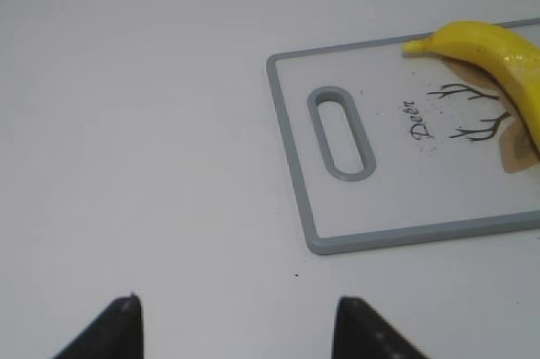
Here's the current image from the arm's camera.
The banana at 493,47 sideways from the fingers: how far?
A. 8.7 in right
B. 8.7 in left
A.
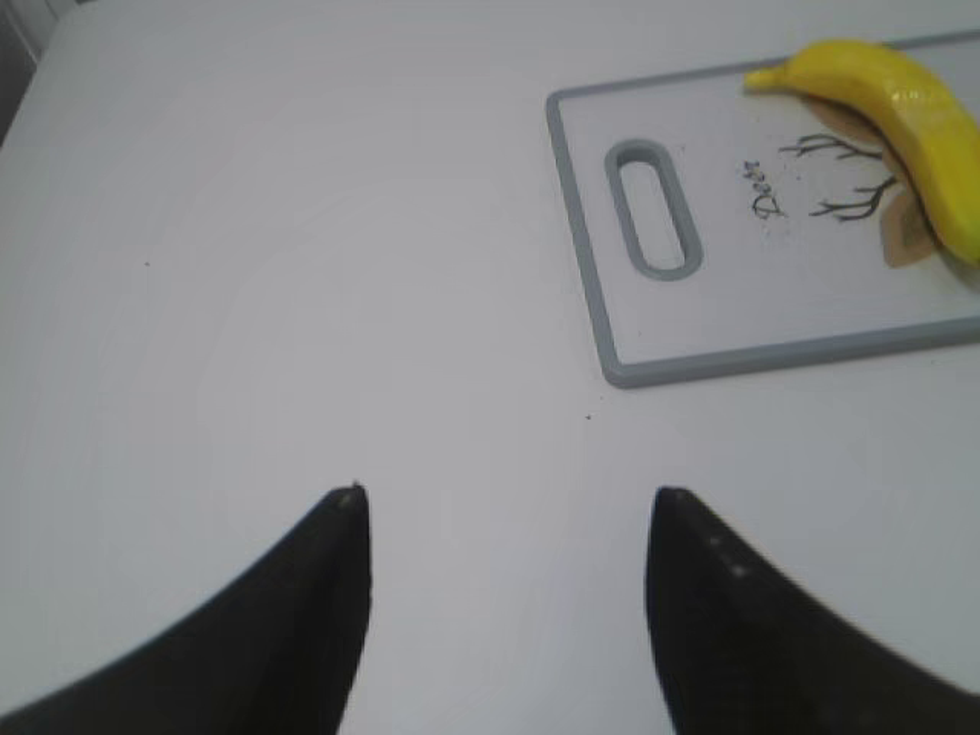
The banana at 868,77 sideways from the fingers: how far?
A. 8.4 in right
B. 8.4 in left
A.
